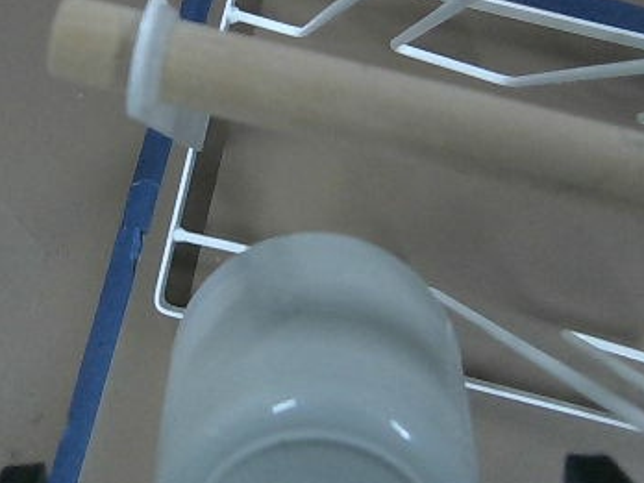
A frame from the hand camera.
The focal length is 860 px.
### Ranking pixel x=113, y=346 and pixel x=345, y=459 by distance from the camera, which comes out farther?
pixel x=113, y=346

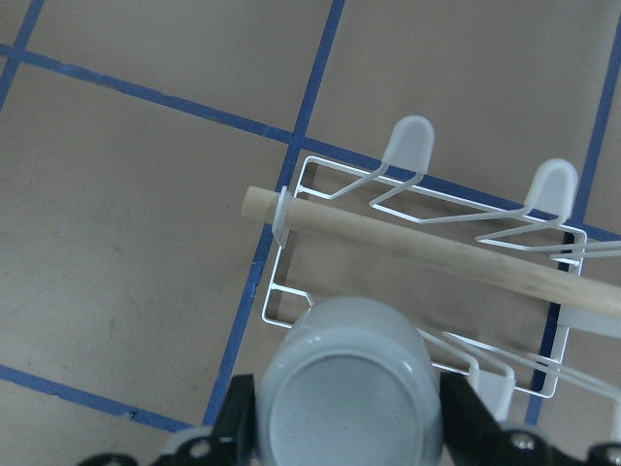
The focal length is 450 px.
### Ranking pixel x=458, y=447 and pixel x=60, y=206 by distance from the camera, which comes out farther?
pixel x=60, y=206

